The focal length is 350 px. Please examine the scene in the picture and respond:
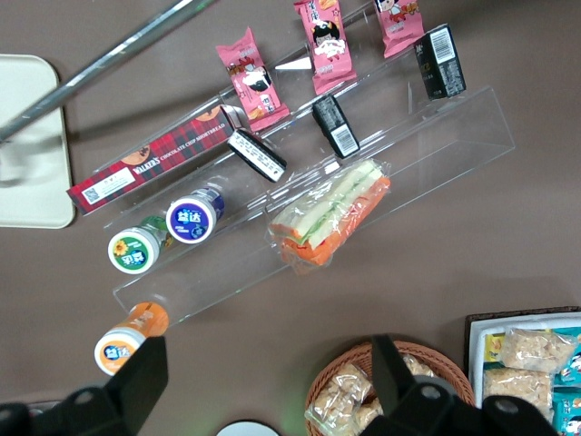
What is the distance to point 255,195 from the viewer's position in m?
0.555

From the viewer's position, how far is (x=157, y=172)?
1.473 feet

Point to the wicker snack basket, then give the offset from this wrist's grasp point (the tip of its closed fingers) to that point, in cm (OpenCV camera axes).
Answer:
(363, 400), offset (13.1, 26.6, 45.7)

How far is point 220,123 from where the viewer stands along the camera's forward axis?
432 mm

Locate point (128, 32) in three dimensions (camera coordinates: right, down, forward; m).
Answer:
(-0.245, -0.275, 0.511)

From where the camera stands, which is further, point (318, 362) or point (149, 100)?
point (318, 362)

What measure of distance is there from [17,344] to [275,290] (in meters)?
0.494

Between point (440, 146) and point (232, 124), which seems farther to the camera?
point (440, 146)

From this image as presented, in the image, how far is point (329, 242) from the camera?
0.333m

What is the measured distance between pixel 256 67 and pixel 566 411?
771mm

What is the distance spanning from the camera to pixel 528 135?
53.8cm

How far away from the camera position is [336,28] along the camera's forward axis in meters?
0.444

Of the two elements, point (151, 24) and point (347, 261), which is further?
point (347, 261)

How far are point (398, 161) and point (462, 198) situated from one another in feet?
0.403

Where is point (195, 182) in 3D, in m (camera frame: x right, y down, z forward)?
(-0.149, -0.055, 0.528)

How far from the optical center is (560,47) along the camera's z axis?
50.6 centimetres

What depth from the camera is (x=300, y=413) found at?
0.673 m

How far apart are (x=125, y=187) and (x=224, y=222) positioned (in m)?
0.157
